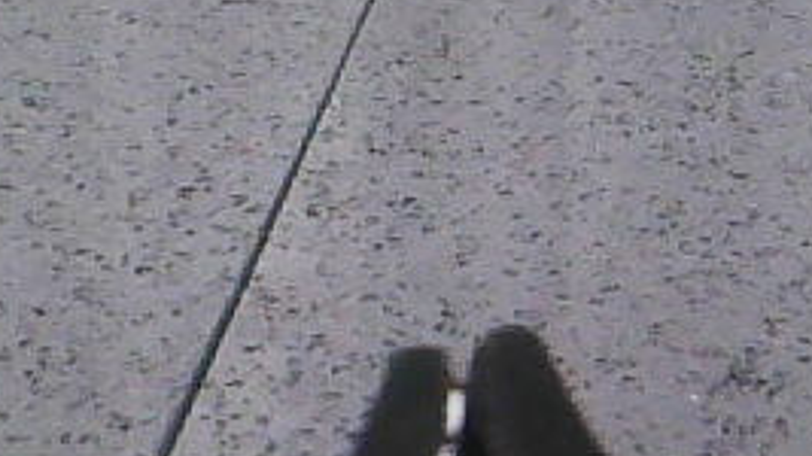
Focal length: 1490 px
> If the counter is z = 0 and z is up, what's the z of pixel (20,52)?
0.0 cm.
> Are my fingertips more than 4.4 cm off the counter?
Yes.
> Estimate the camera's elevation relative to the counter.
15.4 cm.
